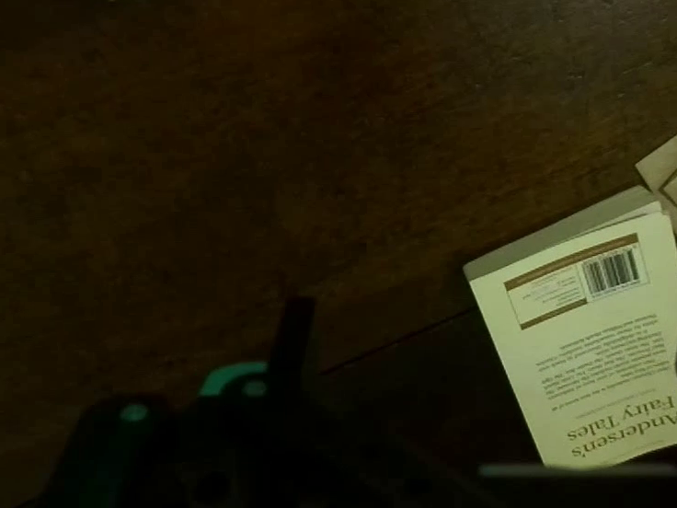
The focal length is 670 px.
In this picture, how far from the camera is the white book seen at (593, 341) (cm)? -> 44.0 centimetres
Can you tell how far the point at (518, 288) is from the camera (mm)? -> 420 millimetres
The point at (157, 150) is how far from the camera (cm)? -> 41.0 centimetres
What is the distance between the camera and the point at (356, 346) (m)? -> 0.463 metres
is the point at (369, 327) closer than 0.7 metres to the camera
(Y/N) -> Y
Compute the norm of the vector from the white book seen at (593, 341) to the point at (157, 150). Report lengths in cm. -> 30.4 centimetres
